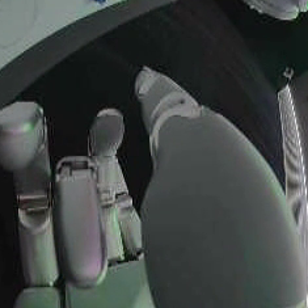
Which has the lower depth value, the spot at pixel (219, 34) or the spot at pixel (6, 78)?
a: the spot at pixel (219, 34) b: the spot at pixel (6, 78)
b
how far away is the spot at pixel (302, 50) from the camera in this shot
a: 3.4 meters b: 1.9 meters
b
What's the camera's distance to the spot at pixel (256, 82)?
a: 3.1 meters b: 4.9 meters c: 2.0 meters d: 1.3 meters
c
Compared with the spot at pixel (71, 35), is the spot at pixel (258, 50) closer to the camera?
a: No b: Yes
a
